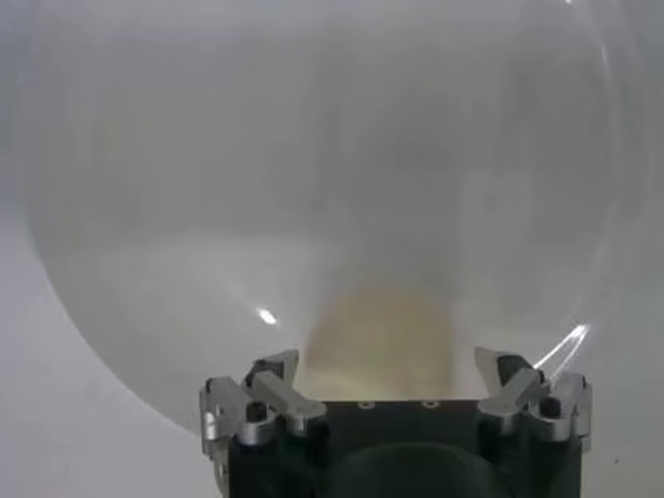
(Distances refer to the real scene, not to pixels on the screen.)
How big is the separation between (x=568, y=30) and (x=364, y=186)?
135 millimetres

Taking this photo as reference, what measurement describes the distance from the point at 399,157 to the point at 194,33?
4.82 inches

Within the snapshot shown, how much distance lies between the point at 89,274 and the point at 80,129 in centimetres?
7.3

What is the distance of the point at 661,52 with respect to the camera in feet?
0.78

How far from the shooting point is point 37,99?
22.5cm

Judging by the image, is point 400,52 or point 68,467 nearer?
point 400,52

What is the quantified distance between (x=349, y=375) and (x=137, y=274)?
12.9cm

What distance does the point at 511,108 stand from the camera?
238 mm

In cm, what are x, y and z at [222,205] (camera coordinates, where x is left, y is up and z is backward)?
(5.9, 2.4, -24.7)

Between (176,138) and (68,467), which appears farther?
(68,467)

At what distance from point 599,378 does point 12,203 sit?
0.35 metres

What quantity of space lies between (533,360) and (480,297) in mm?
52

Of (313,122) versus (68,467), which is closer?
(313,122)

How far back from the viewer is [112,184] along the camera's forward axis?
0.787 feet

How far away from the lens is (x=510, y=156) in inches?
9.53

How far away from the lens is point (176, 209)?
0.25 m

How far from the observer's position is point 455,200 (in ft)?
0.81

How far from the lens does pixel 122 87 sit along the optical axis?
0.765 feet

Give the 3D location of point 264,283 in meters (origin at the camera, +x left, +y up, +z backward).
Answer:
(0.037, -0.019, -0.252)

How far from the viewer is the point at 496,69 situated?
23.5 cm

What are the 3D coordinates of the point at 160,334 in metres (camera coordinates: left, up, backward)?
(0.093, -0.047, -0.249)
